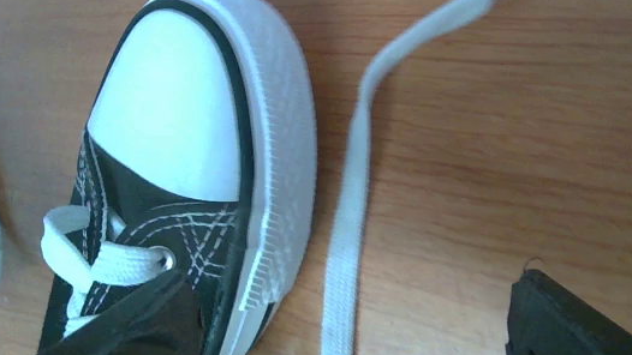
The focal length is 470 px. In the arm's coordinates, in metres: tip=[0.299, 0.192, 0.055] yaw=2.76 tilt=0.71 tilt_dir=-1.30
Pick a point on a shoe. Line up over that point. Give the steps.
Shoe: pixel (197, 164)
Where the gripper would land: (425, 260)
Offset right in the picture ≈ -0.047 m
Offset up in the picture ≈ 0.026 m
Picture right, in the arm's axes = (cos(yaw), sin(yaw)) = (cos(2.76), sin(2.76)) = (-0.928, 0.372)
Picture up, in the arm's axes = (-sin(yaw), cos(yaw)) = (-0.372, -0.928)
Move = offset right × picture right + offset up × picture up = -0.047 × (-0.928, 0.372) + 0.026 × (-0.372, -0.928) = (0.034, -0.042) m
Target = tip + move = (0.299, 0.192) + (0.034, -0.042) = (0.333, 0.150) m
Distance to move = √(0.034² + (-0.042)²) = 0.054 m
Already lined up (within 0.02 m)? 0.054 ≥ 0.02, so no
